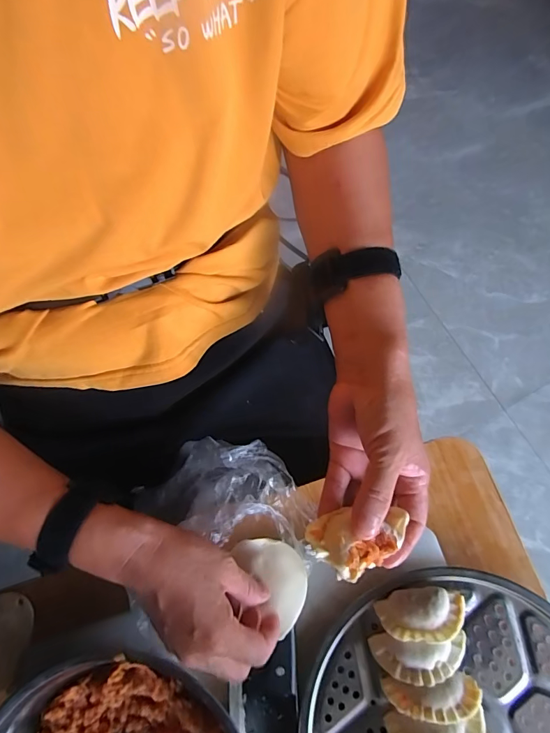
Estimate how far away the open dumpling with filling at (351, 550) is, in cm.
27.2
